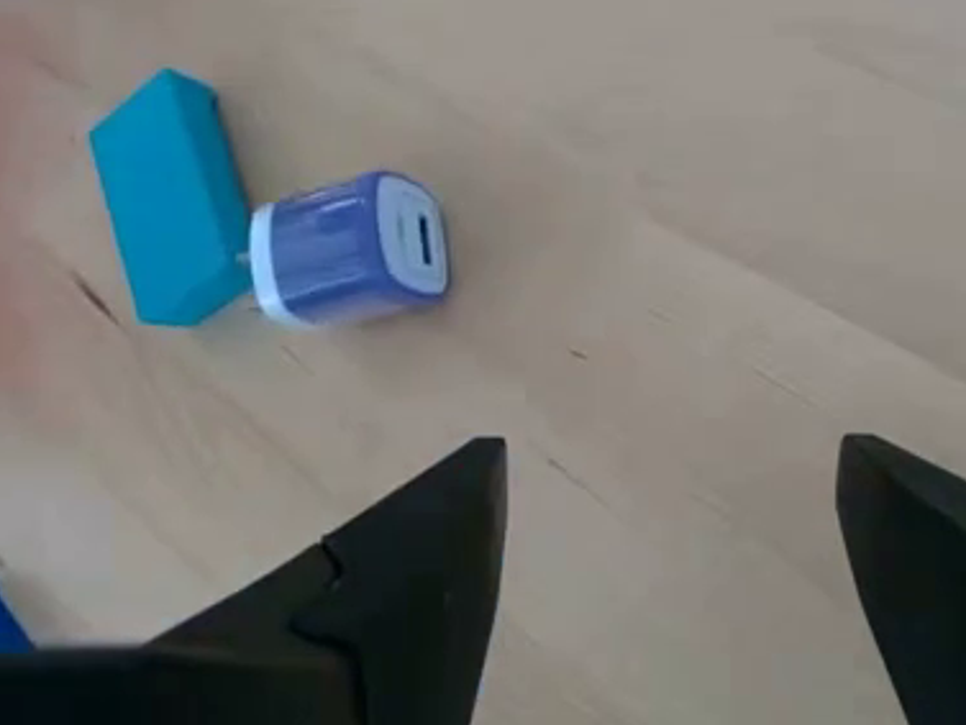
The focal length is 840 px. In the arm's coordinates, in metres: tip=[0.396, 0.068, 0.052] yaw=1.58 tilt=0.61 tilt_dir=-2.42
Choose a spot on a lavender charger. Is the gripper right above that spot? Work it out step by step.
Lavender charger: at (354, 252)
Going straight down, the gripper lands at: (793, 453)
Offset right in the image ≈ -0.087 m
Offset up in the image ≈ 0.042 m
Image right, in the arm's axes = (cos(yaw), sin(yaw)) = (cos(1.58), sin(1.58)) = (-0.009, 1.000)
Image up, in the arm's axes = (-sin(yaw), cos(yaw)) = (-1.000, -0.009)
Move = offset right × image right + offset up × image up = -0.087 × (-0.009, 1.000) + 0.042 × (-1.000, -0.009) = (-0.041, -0.087) m
New position = tip + move = (0.396, 0.068) + (-0.041, -0.087) = (0.355, -0.019) m
Length of the move = √((-0.041)² + (-0.087)²) = 0.096 m
Lined up (within 0.02 m)? 0.096 ≥ 0.02, so no
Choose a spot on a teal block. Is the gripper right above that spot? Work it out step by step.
Teal block: at (165, 198)
Going straight down, the gripper lands at: (793, 453)
Offset right in the image ≈ -0.162 m
Offset up in the image ≈ 0.064 m
Image right, in the arm's axes = (cos(yaw), sin(yaw)) = (cos(1.58), sin(1.58)) = (-0.009, 1.000)
Image up, in the arm's axes = (-sin(yaw), cos(yaw)) = (-1.000, -0.009)
Move = offset right × image right + offset up × image up = -0.162 × (-0.009, 1.000) + 0.064 × (-1.000, -0.009) = (-0.063, -0.163) m
New position = tip + move = (0.396, 0.068) + (-0.063, -0.163) = (0.333, -0.095) m
Length of the move = √((-0.063)² + (-0.163)²) = 0.175 m
Lined up (within 0.02 m)? 0.175 ≥ 0.02, so no
